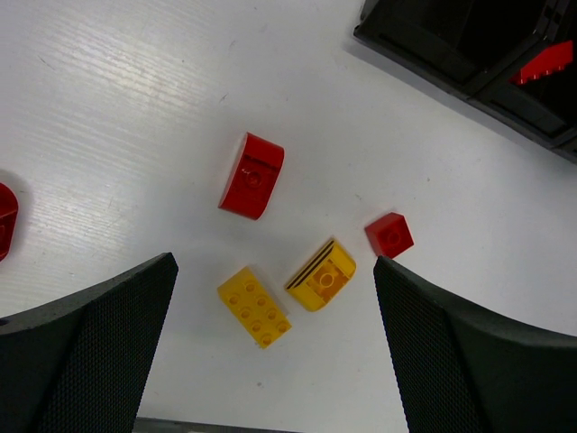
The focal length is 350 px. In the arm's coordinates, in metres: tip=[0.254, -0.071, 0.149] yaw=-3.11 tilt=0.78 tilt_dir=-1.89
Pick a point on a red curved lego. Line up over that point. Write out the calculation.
Red curved lego: pixel (249, 188)
Going straight down, the gripper lands at: (223, 213)
Offset right in the picture ≈ 0.017 m
Offset up in the picture ≈ 0.020 m
Picture right, in the arm's axes = (cos(yaw), sin(yaw)) = (cos(-3.11), sin(-3.11)) = (-1.000, -0.032)
Picture up, in the arm's axes = (-sin(yaw), cos(yaw)) = (0.032, -1.000)
Move = offset right × picture right + offset up × picture up = 0.017 × (-1.000, -0.032) + 0.020 × (0.032, -1.000) = (-0.016, -0.021) m
Target = tip + move = (0.254, -0.071) + (-0.016, -0.021) = (0.238, -0.092) m
Length of the move = √((-0.016)² + (-0.021)²) = 0.026 m
Lined up to begin with (within 0.02 m)? 0.026 ≥ 0.02, so no
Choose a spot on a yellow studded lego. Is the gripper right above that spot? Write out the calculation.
Yellow studded lego: pixel (245, 297)
Going straight down, the gripper lands at: (223, 213)
Offset right in the picture ≈ 0.013 m
Offset up in the picture ≈ -0.066 m
Picture right, in the arm's axes = (cos(yaw), sin(yaw)) = (cos(-3.11), sin(-3.11)) = (-1.000, -0.032)
Picture up, in the arm's axes = (-sin(yaw), cos(yaw)) = (0.032, -1.000)
Move = offset right × picture right + offset up × picture up = 0.013 × (-1.000, -0.032) + (-0.066) × (0.032, -1.000) = (-0.015, 0.066) m
Target = tip + move = (0.254, -0.071) + (-0.015, 0.066) = (0.239, -0.005) m
Length of the move = √((-0.015)² + 0.066²) = 0.068 m
Lined up (within 0.02 m)? 0.068 ≥ 0.02, so no
